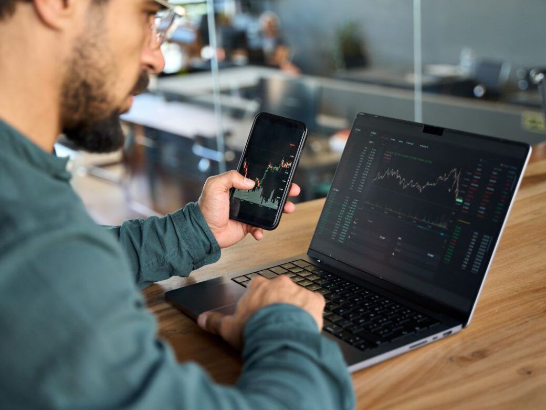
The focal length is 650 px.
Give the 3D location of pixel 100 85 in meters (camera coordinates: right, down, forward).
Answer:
(-0.20, -0.14, 0.75)

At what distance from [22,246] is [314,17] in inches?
115

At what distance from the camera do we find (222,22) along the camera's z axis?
3029mm

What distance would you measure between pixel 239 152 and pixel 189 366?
2.67m

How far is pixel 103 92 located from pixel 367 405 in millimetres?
478

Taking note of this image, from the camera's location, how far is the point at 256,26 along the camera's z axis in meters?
3.14

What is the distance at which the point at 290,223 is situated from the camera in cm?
140

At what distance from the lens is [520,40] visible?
3.96m

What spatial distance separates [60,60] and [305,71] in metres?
2.75

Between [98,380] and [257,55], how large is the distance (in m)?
2.75

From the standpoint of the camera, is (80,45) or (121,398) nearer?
(121,398)

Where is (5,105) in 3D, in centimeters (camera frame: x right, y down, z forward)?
(-28, -10, 69)

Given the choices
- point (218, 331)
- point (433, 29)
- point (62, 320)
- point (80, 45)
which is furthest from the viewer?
point (433, 29)

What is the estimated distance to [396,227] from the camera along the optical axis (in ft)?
3.43

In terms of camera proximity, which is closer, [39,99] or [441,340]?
[39,99]

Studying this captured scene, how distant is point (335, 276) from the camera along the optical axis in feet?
3.51

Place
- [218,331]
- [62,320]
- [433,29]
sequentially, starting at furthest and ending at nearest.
[433,29] → [218,331] → [62,320]

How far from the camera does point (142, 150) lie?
12.5ft

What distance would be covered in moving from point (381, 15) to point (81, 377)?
338 centimetres

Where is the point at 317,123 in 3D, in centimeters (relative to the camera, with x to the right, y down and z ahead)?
(24, -43, 346)

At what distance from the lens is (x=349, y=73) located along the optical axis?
3564mm

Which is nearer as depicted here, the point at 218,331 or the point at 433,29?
the point at 218,331

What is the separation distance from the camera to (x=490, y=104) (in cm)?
368
